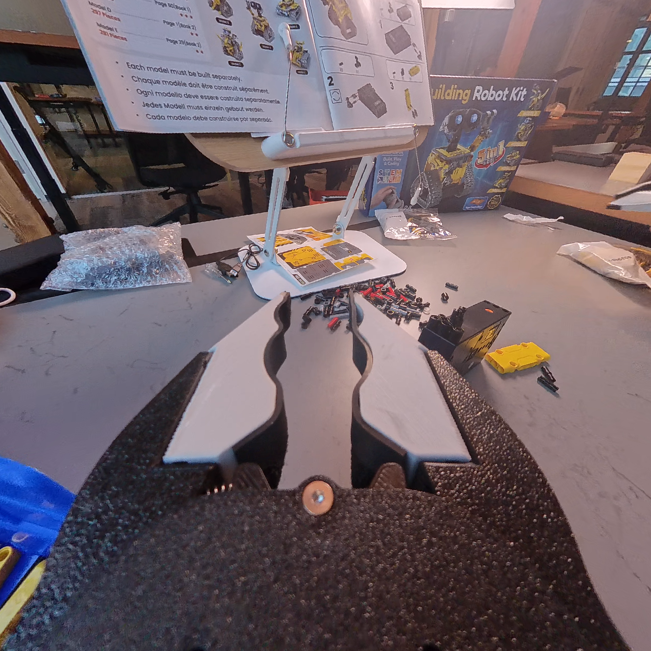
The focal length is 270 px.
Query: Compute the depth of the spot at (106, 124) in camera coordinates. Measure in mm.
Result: Its depth is about 3923mm.
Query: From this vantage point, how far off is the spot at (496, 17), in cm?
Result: That's 52.7cm.
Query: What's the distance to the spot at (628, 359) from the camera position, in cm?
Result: The camera is 26.9cm from the spot at (628, 359).
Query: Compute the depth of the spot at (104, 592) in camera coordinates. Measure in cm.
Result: 4.1cm from the camera.
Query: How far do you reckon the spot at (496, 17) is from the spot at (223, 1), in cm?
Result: Around 62.6cm.
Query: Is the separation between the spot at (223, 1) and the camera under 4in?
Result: No.
